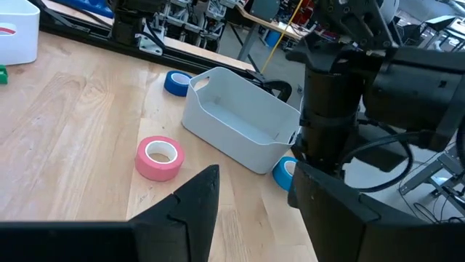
Would the blue tape roll seen at x=178, y=78 need a longer hook than the pink tape roll seen at x=158, y=171 to pull it in to the camera?
Answer: yes
If you counted objects on each side of the photo's vertical midline, which side's count, left or right, would leave out the pink tape roll seen at x=158, y=171?
Answer: right
From the camera's view, if the gripper moved a little leftward, would the space between it and the blue tape roll seen at x=178, y=78 get larger or smaller?
Answer: smaller
To make the blue tape roll seen at x=178, y=78 as far from the camera as the pink tape roll seen at x=158, y=171, which way would the blue tape roll seen at x=178, y=78 need to move, away from the camera or toward the camera?
Answer: toward the camera
